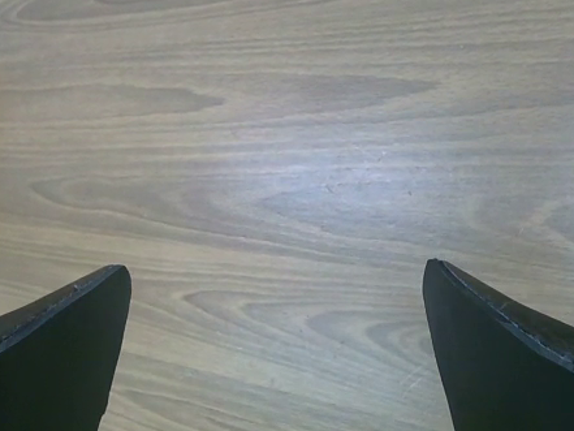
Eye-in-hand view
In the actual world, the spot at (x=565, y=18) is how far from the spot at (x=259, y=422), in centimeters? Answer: About 27.1 centimeters.
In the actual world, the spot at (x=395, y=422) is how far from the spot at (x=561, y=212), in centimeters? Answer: About 13.5 centimeters.
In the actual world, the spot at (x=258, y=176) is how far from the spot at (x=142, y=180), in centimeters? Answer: About 9.4 centimeters.
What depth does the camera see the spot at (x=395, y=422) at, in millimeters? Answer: About 270 millimeters.
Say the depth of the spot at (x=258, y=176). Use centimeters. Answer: About 31.5 centimeters.
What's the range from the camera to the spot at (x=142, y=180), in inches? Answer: About 14.1 inches.
